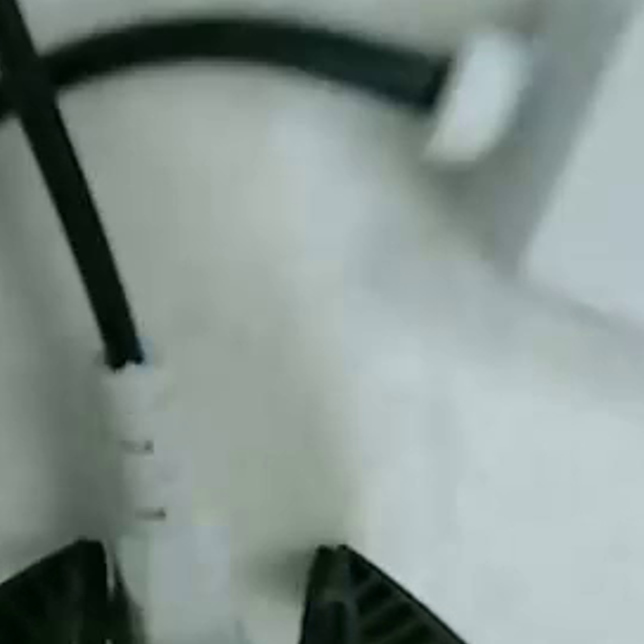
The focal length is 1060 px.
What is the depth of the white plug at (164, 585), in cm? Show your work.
Actual size ≈ 1.3 cm
Edge pixels: (118, 596), (229, 571)
Apparent size = √((229 − 118)² + (596 − 571)²) = 114 px
Distance from the camera = focal length × actual size ÷ apparent size = 1060 × 1.3 ÷ 114 = 12.1 cm
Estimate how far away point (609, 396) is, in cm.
10.8
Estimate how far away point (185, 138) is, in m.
0.098
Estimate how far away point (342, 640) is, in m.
0.110
